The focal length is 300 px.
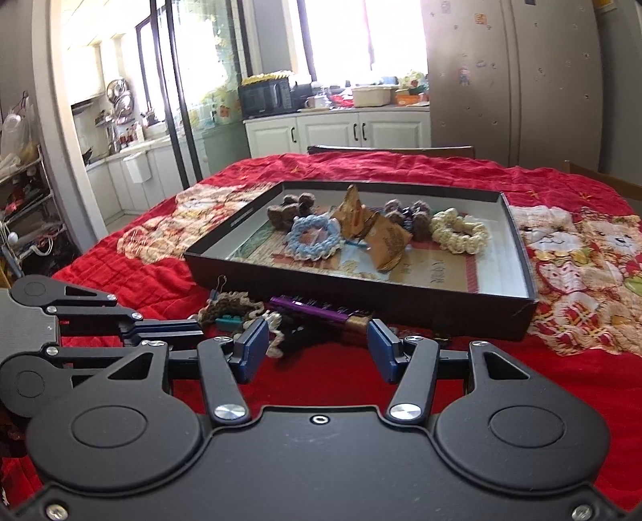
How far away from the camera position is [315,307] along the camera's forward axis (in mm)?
220

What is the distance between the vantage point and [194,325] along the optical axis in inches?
7.71

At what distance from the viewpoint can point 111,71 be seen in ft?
8.663

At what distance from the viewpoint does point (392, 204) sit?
1.085 feet

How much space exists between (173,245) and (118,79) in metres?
3.970

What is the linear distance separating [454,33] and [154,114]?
338.3 centimetres

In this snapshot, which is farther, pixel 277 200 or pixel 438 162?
pixel 438 162

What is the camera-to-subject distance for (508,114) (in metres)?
1.047

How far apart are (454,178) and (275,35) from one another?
227.3 centimetres

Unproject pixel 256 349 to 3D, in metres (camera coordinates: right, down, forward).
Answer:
(-0.023, 0.036, 0.106)

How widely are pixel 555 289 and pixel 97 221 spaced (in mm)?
1679

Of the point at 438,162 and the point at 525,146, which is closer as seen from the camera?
the point at 438,162

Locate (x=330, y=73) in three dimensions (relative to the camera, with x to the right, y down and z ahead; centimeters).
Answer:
(9.3, -141.7, 206.6)

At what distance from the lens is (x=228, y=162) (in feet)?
7.082

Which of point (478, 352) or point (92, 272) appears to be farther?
point (92, 272)

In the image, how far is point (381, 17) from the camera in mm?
1650

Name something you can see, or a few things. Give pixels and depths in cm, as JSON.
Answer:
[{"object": "black shallow box", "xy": [361, 289], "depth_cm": 21.2}, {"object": "purple pen", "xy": [313, 311], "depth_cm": 21.4}, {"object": "brown crocheted scrunchie", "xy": [229, 307], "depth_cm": 24.9}]

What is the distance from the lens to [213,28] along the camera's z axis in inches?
69.60
